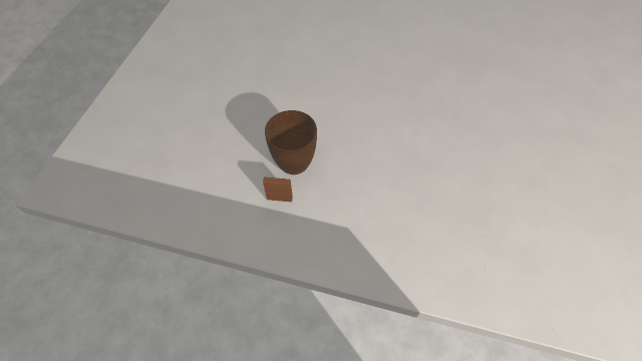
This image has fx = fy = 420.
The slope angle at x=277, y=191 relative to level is 90 degrees.
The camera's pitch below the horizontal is 57 degrees.
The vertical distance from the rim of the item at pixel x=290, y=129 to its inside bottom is 0.08 m.
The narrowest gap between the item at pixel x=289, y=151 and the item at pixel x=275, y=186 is 0.03 m.
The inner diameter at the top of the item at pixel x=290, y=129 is 0.08 m.
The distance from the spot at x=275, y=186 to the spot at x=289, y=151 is 0.06 m.
